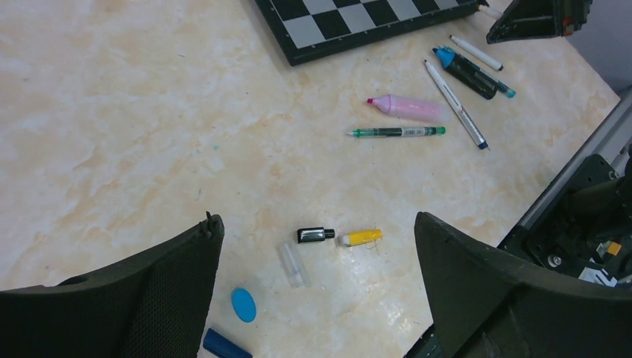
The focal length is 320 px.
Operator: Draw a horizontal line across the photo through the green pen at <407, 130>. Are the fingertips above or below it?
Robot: The fingertips appear below the green pen at <407, 130> in the photo.
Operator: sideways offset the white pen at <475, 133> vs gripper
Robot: Should be 7.3 inches right.
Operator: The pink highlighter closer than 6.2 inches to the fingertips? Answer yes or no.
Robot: No.
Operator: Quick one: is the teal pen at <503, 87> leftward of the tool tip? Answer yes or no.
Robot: No.
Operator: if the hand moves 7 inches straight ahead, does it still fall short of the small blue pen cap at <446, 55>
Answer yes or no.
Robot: Yes.
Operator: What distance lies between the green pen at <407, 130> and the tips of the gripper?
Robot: 9.5 inches from the fingertips.
